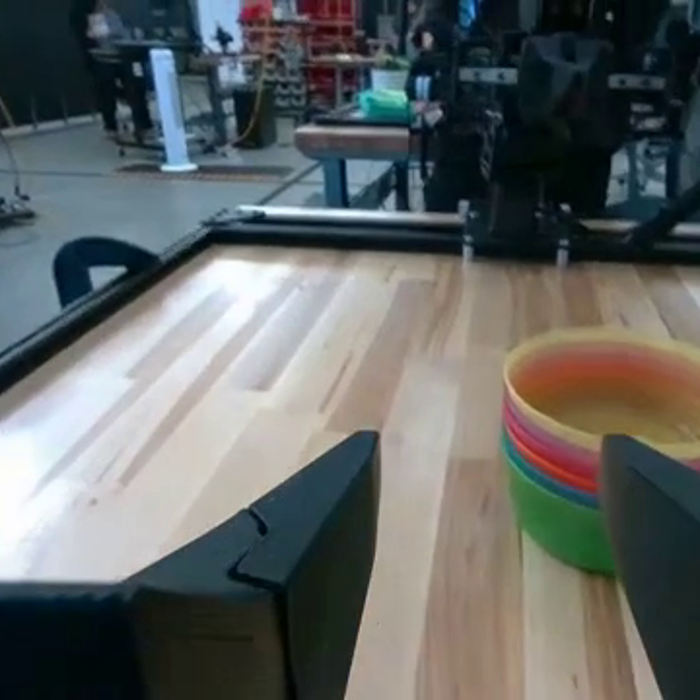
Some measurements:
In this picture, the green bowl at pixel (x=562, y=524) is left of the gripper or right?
It's right for the green bowl at pixel (x=562, y=524).

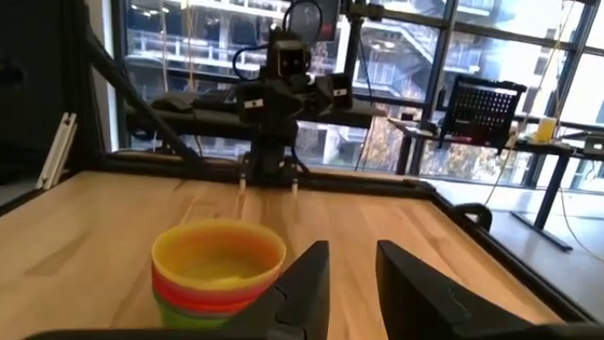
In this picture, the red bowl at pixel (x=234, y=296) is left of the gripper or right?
It's left for the red bowl at pixel (x=234, y=296).

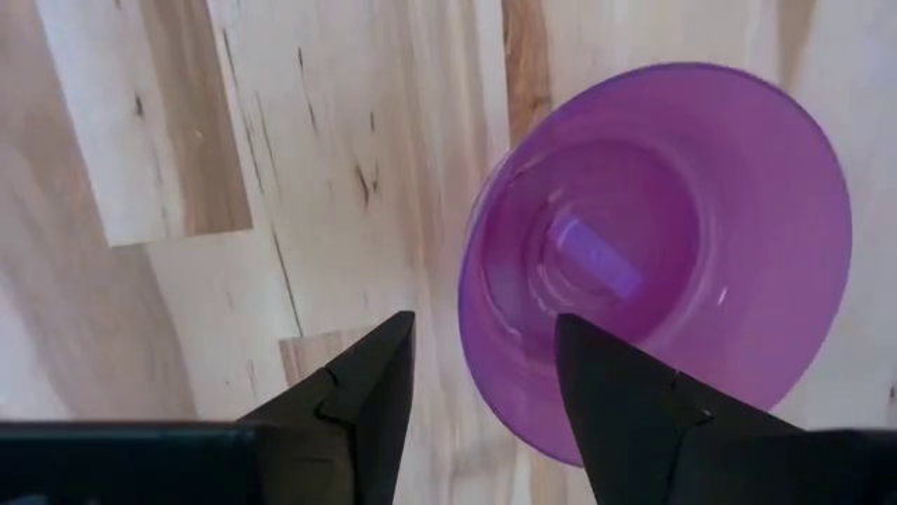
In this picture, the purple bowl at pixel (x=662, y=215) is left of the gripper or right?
It's right for the purple bowl at pixel (x=662, y=215).

